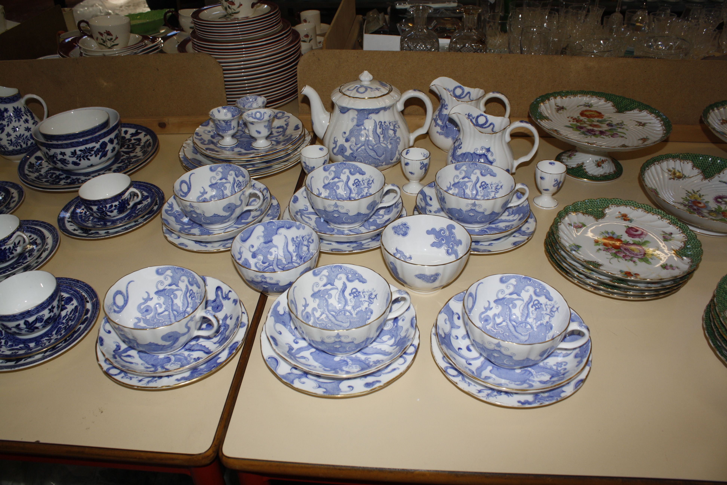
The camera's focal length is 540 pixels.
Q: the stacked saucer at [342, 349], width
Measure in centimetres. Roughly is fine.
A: around 18 centimetres
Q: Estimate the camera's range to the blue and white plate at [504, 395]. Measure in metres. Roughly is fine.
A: around 0.57 metres
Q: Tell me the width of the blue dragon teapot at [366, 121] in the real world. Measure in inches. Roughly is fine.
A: around 8 inches
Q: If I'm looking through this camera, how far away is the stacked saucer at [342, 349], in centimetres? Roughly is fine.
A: around 58 centimetres
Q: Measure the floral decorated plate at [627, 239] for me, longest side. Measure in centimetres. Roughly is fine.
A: around 22 centimetres
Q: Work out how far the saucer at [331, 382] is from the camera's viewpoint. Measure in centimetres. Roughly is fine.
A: around 58 centimetres
